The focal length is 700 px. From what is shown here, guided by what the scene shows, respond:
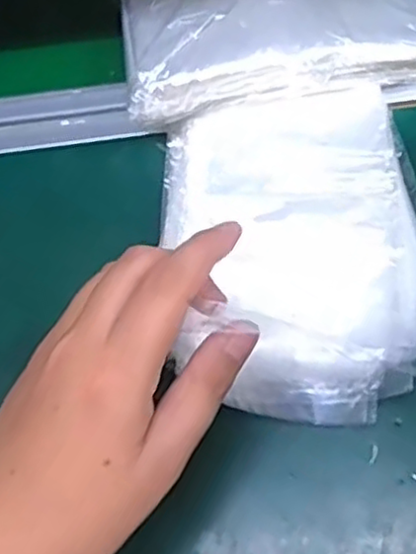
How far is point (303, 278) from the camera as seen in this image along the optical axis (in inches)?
13.84

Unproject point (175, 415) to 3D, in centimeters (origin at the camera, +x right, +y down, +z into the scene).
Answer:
(-1.1, 4.9, 26.8)

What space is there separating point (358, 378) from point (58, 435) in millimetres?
144

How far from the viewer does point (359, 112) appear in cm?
38.7

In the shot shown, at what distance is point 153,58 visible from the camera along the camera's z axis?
38.4 cm

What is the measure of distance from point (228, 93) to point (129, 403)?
198 millimetres

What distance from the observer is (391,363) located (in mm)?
332

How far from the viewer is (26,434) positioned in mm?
264

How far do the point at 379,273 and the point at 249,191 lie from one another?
3.19 inches

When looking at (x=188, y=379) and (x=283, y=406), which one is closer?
(x=188, y=379)

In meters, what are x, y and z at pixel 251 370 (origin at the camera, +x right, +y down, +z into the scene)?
(0.021, 0.043, 0.342)

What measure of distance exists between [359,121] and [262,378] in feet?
0.504

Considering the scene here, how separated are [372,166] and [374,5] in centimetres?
10.8

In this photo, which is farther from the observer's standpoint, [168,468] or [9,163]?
[9,163]

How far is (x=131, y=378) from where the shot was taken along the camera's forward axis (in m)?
0.254

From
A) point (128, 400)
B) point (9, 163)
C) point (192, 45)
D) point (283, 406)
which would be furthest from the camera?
point (9, 163)

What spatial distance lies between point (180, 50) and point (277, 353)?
177 mm

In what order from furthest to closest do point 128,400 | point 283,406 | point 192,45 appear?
1. point 192,45
2. point 283,406
3. point 128,400

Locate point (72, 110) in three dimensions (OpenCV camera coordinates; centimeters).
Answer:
(-8.6, -10.6, 44.3)

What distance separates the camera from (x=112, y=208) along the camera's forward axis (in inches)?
16.78

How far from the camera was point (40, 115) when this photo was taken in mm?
446

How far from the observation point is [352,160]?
37.4 cm

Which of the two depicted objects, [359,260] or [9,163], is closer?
[359,260]
